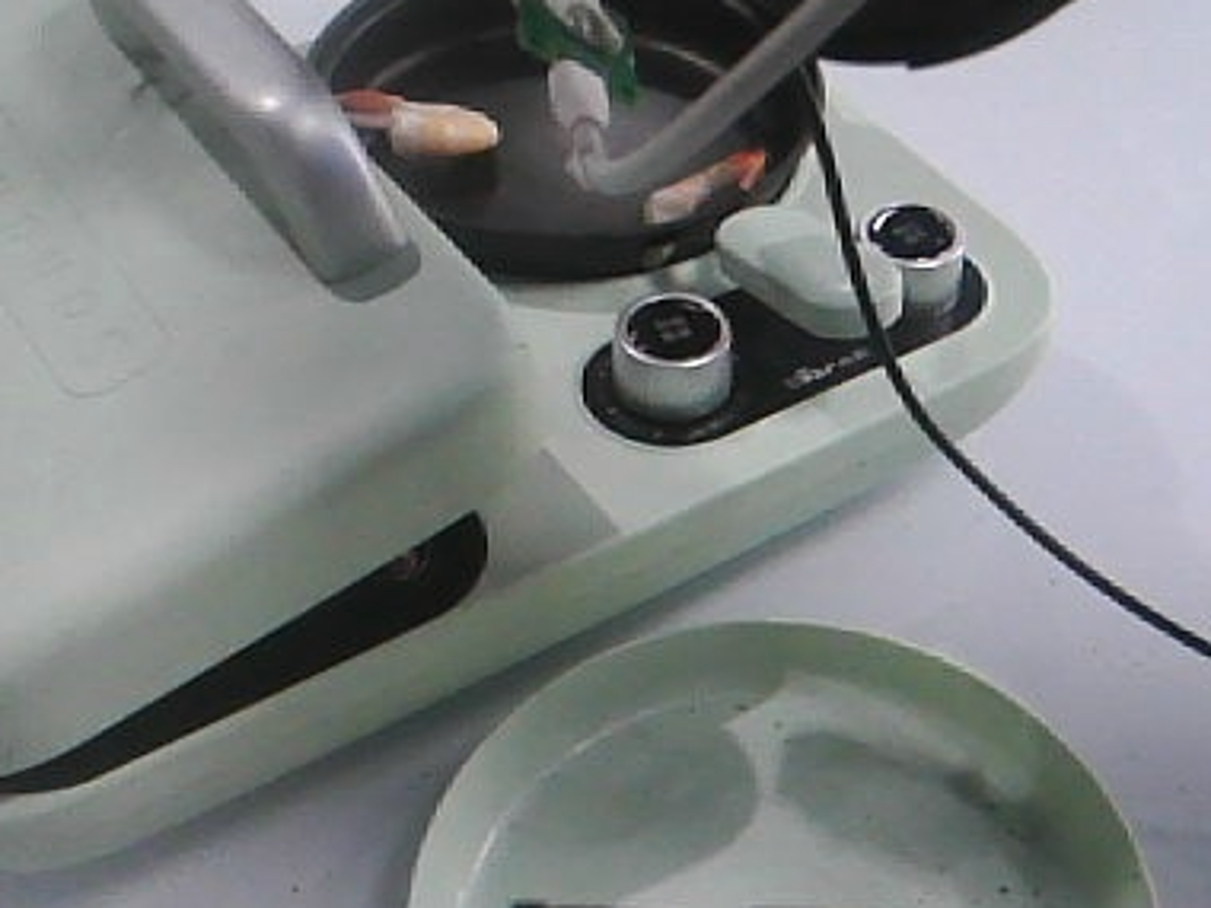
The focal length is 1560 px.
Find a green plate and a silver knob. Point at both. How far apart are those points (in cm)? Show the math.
Green plate: at (709, 772), depth ≈ 42.5 cm
Silver knob: at (674, 342), depth ≈ 42.9 cm
Offset across the image ≈ 11.8 cm
Depth offset = 42.9 - 42.5 = 0.4 cm
Distance = sqrt(offset across the image^2 + depth offset^2) = sqrt(11.8^2 + 0.4^2) = 11.8 cm
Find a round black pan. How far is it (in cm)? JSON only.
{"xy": [428, 36], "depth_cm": 54.1}
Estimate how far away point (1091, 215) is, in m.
0.592
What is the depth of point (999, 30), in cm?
28.9
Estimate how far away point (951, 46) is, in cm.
29.2
